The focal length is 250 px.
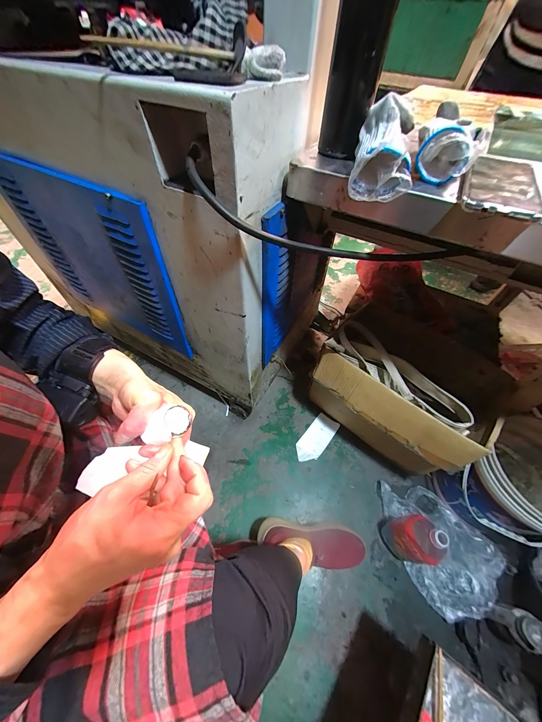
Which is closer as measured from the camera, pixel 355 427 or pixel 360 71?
pixel 360 71

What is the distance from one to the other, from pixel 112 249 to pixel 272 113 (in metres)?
0.391

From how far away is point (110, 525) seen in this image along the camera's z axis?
6.31 inches

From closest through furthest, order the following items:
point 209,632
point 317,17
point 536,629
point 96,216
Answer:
point 209,632
point 317,17
point 96,216
point 536,629

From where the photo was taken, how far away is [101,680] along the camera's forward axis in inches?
7.37

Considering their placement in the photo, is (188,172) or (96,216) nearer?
(188,172)

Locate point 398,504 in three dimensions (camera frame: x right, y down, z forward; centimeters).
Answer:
(38.4, 43.4, 74.6)

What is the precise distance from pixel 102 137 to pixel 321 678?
1.090 meters

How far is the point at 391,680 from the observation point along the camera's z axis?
547 mm

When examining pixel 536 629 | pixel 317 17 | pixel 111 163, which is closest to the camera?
pixel 317 17

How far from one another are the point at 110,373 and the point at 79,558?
17.7 cm

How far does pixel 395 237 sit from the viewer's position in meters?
0.506

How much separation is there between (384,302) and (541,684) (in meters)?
0.975

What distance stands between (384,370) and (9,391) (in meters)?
0.673

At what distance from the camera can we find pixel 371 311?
83.4cm

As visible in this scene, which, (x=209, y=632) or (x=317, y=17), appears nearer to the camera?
(x=209, y=632)

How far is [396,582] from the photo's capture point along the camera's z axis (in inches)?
25.60

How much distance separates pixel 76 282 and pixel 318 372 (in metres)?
0.745

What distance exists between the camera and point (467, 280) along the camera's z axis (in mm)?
1445

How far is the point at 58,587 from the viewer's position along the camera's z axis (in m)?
0.150

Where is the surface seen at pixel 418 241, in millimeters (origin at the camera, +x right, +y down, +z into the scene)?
(293, -237, 489)

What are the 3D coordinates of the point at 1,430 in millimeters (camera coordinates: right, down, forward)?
(-202, 52, 185)

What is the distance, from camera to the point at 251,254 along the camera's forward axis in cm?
37.9
